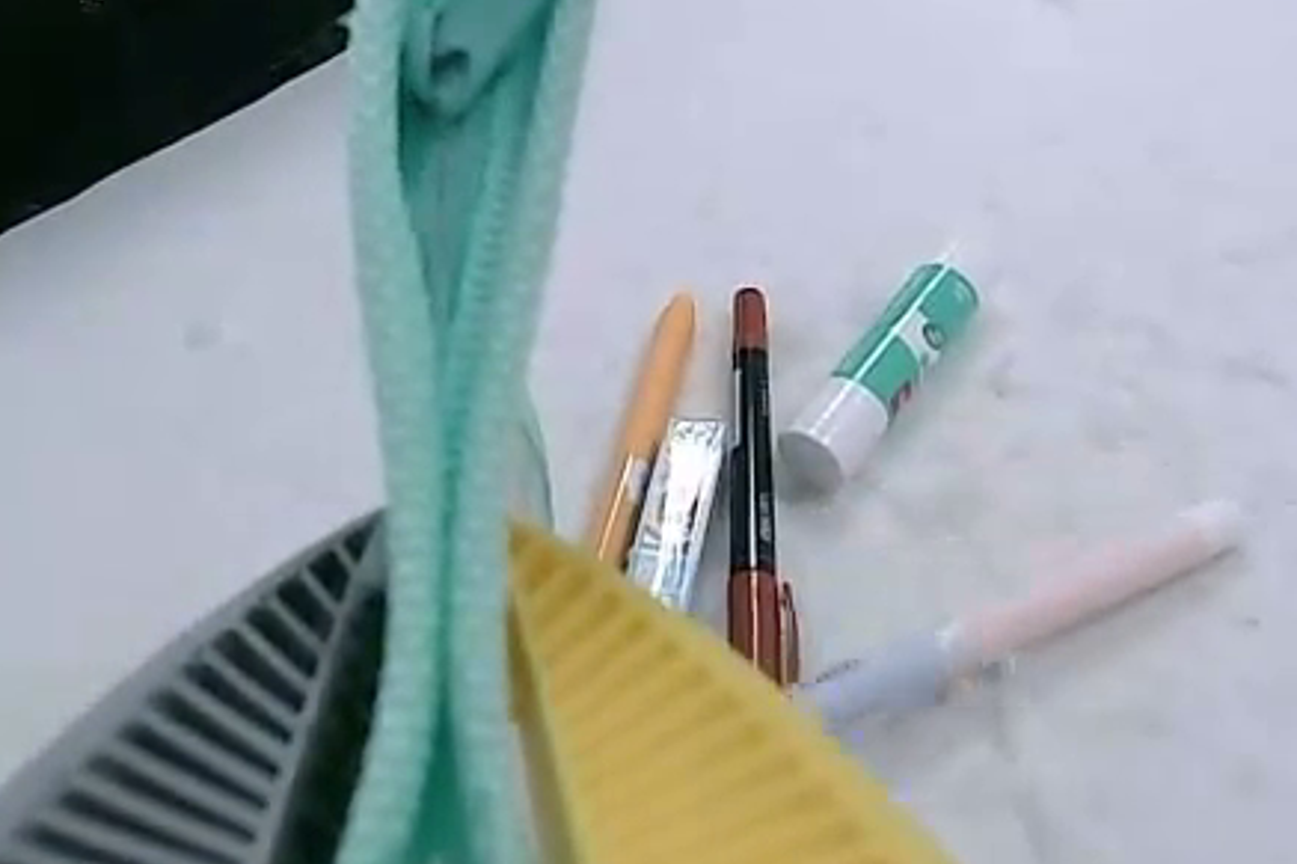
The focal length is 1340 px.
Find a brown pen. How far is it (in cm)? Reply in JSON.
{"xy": [755, 604], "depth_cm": 30.8}
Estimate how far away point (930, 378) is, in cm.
35.6
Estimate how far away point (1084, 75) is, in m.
0.434
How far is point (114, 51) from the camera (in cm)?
67.4
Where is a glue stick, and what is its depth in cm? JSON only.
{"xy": [927, 316], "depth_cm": 35.2}
